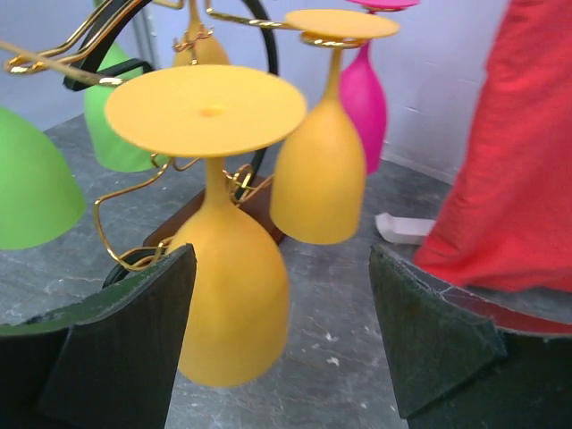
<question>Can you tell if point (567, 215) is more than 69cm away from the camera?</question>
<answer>No.</answer>
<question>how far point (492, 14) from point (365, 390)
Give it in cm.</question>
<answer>43.6cm.</answer>
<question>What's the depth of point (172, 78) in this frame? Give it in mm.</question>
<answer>148mm.</answer>
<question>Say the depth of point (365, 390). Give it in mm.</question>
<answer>324mm.</answer>
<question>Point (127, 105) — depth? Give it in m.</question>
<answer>0.127m.</answer>
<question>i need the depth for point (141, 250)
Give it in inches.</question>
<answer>13.0in.</answer>
